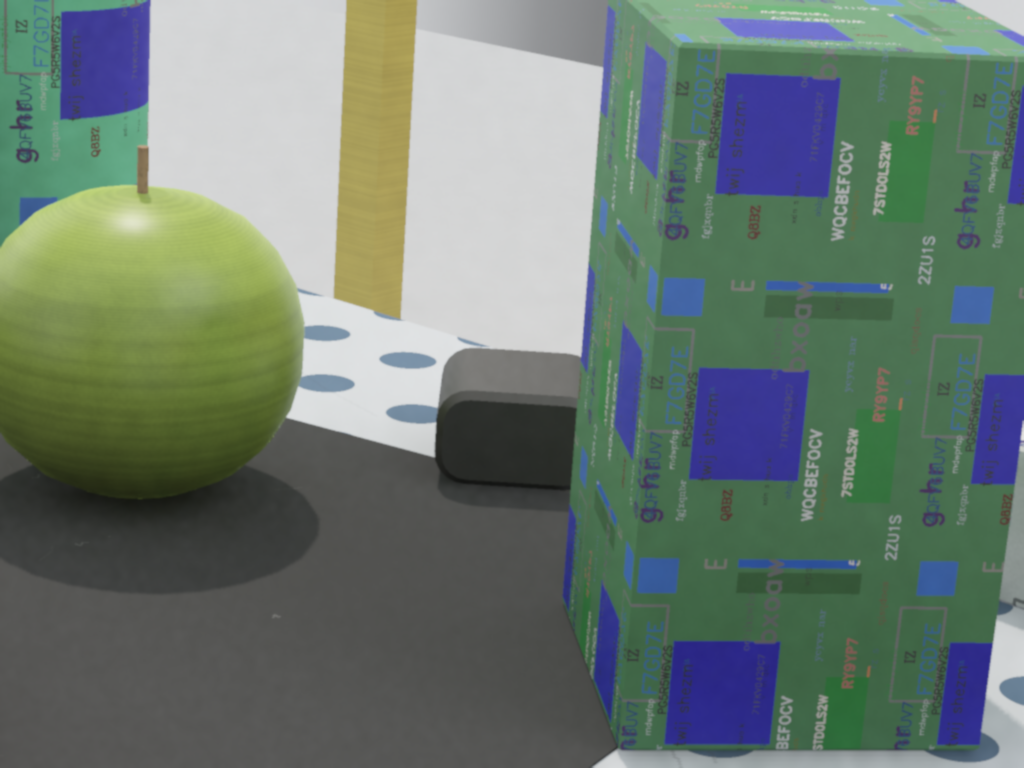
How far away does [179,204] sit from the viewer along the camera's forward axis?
0.518m

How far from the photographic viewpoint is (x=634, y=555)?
418mm

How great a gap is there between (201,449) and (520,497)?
8.0 centimetres

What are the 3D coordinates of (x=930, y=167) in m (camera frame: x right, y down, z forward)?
(0.070, -0.036, 0.402)

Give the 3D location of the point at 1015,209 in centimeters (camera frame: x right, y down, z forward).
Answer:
(8.5, -3.0, 40.7)

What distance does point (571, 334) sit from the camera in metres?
3.690

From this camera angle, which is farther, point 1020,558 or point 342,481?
point 342,481

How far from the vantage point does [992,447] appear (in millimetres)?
420

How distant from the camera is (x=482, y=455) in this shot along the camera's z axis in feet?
1.812

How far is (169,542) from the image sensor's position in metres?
0.510

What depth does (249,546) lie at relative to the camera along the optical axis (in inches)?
20.12

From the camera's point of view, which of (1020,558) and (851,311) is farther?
(1020,558)

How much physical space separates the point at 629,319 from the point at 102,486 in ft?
0.476

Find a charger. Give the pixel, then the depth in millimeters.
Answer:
[508,418], 549 millimeters

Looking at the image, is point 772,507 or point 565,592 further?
point 565,592

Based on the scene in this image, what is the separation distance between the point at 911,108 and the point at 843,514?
0.072 metres

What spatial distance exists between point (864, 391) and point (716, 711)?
0.064m

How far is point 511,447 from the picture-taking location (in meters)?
0.552
